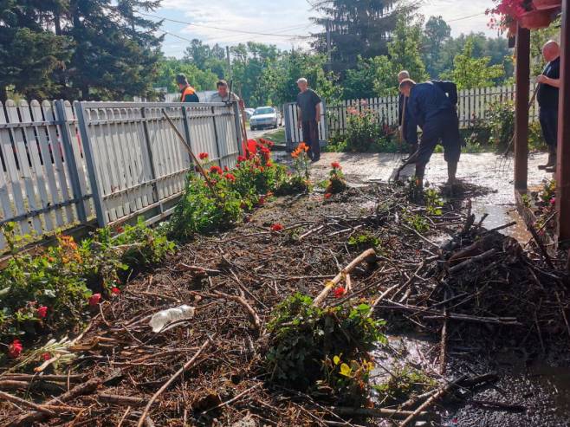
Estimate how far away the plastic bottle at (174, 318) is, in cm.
351.6
